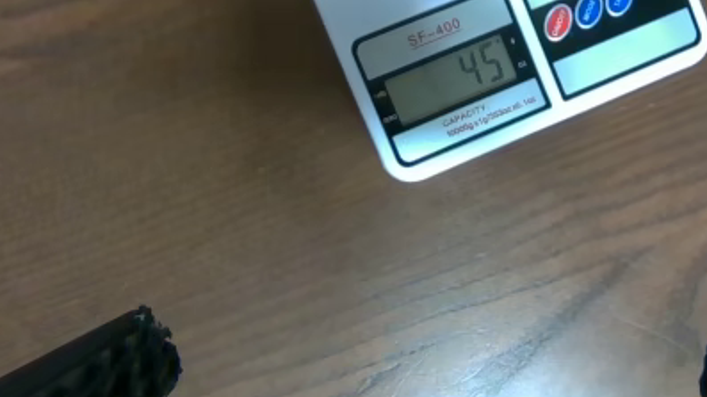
<question>left or right of the gripper, the scale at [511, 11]?</question>
<answer>right</answer>
<question>How far ahead along the tool axis is the scale from the TCP?</question>
<answer>16.7 cm</answer>
<question>In the end effector's frame, where vertically is the scale compared with the gripper's line of pointing?</question>
<answer>1.8 cm up</answer>
